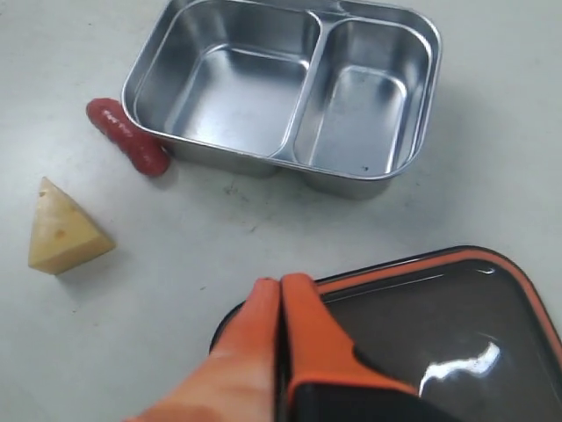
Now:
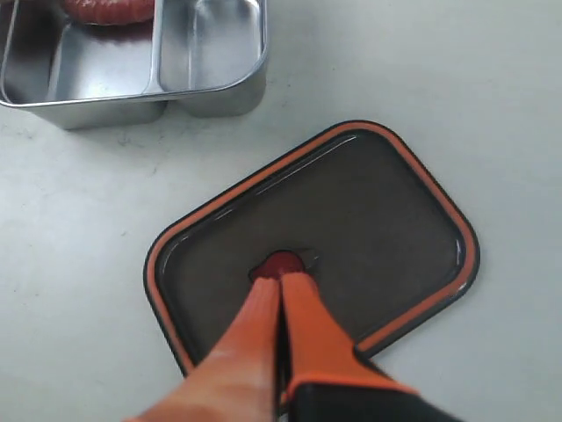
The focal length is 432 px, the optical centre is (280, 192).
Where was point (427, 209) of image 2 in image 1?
[549, 381]
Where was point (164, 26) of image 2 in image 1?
[311, 92]
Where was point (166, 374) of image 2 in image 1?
out of view
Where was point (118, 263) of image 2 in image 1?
[187, 318]
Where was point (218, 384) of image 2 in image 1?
on the gripper
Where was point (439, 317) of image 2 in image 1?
out of view
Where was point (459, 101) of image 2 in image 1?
out of view
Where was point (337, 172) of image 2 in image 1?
[453, 301]
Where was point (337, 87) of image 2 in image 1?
[471, 203]
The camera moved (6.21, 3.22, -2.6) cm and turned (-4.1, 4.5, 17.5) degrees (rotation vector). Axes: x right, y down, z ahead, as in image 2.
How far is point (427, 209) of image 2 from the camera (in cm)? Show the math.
Match in image 1: (549, 381)
Lens distortion: small
Without the rotation = (549, 381) rotated by (4.1, -4.5, -17.5) degrees = (536, 260)
Shift in x = 536 − 427 = 109 px
Pixels from centre = 536 − 280 = 256 px
Depth = (focal length × move right − pixels from centre × move ahead) / shift = (432 × 6.21 − 256 × (-2.6)) / 109 = (2682.72 − (-665.6)) / 109 = 3348.32 / 109 = 30.7 cm
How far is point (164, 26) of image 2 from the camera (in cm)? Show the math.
Match in image 1: (311, 92)
Lens distortion: small
Without the rotation = (311, 92) rotated by (4.1, -4.5, -17.5) degrees = (241, 60)
Shift in x = 241 − 164 = 77 px
Pixels from centre = 241 − 280 = -39 px
Depth = (focal length × move right − pixels from centre × move ahead) / shift = (432 × 6.21 − (-39) × (-2.6)) / 77 = (2682.72 − 101.4) / 77 = 2581.32 / 77 = 33.5 cm
